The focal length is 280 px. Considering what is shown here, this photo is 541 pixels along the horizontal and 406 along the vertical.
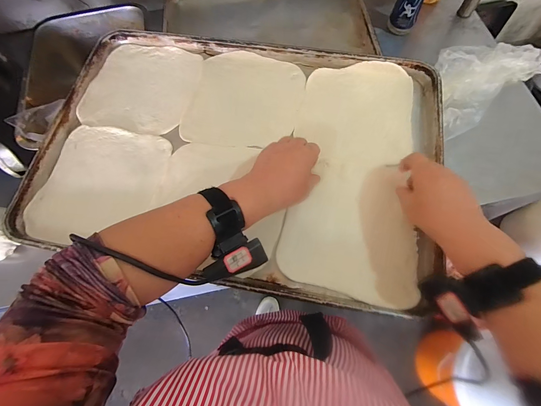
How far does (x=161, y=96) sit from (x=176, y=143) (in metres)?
0.110

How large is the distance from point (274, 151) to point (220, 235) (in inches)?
4.99

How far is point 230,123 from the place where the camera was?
0.460 meters

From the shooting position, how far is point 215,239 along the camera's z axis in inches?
11.86

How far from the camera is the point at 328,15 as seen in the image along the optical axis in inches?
22.97

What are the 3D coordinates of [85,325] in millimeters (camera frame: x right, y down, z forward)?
(-145, 96, 227)

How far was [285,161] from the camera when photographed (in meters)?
0.344

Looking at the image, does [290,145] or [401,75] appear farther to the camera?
[401,75]

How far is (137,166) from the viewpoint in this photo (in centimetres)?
44.4

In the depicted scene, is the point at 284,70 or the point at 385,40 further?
the point at 385,40

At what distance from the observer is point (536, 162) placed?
59.8 centimetres

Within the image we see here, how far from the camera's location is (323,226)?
0.396 metres

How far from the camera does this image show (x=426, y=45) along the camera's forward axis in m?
0.793

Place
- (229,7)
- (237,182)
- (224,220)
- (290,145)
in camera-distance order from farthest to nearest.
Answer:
(229,7), (290,145), (237,182), (224,220)

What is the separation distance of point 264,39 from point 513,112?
56.6 centimetres

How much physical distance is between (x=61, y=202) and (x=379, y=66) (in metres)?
0.561

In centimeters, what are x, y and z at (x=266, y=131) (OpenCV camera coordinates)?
(-0.6, -11.7, 45.4)

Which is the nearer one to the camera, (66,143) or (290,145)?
(290,145)

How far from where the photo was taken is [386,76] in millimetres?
468

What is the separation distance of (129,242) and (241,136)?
244 millimetres

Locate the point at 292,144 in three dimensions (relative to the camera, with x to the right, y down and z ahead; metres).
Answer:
(0.029, -0.076, 0.362)

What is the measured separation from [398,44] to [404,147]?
0.545 meters

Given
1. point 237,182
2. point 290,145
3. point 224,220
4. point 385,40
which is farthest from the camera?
point 385,40
